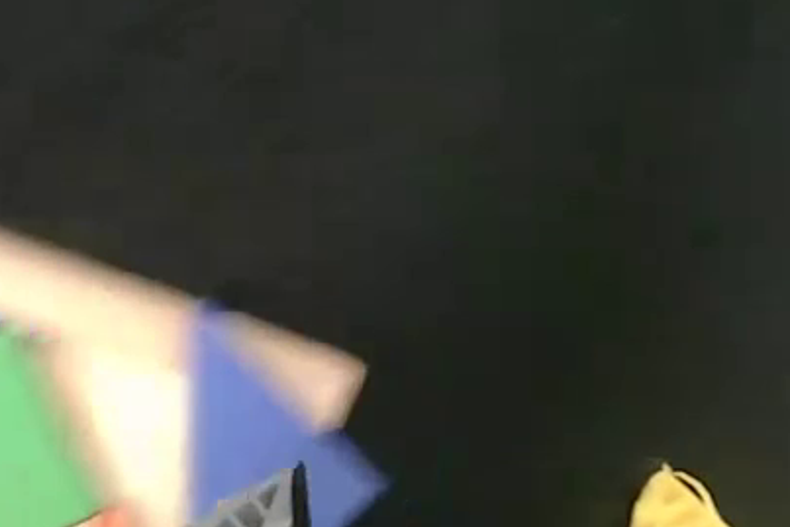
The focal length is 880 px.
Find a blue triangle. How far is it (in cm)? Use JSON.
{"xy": [249, 437], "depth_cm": 16.7}
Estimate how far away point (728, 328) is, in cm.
20.5
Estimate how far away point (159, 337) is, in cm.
15.8
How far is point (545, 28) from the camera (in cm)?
17.2
